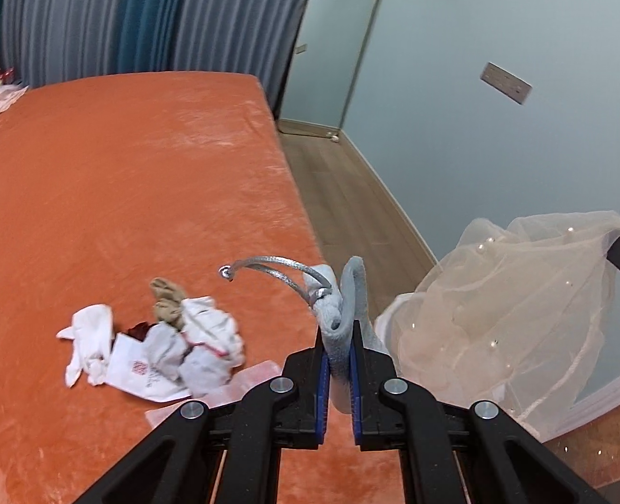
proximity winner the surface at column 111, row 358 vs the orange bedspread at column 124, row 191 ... the surface at column 111, row 358
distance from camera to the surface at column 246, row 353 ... 37 cm
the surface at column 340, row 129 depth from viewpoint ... 213 cm
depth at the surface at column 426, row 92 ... 126 cm
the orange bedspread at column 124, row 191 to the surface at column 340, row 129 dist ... 191 cm
